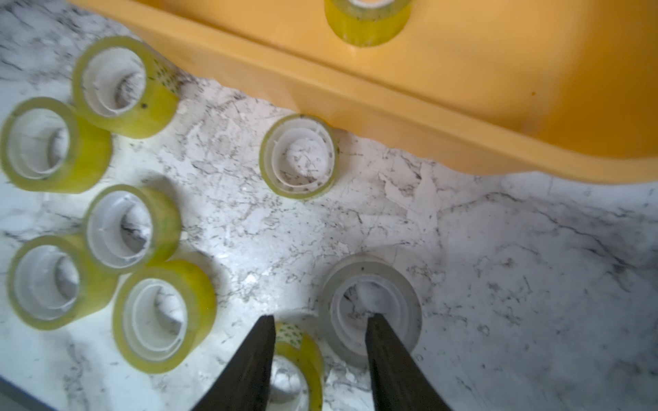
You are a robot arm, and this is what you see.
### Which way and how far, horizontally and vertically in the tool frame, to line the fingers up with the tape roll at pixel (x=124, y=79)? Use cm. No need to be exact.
left by 12 cm; up by 9 cm

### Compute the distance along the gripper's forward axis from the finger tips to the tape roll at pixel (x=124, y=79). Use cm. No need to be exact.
approx. 9 cm

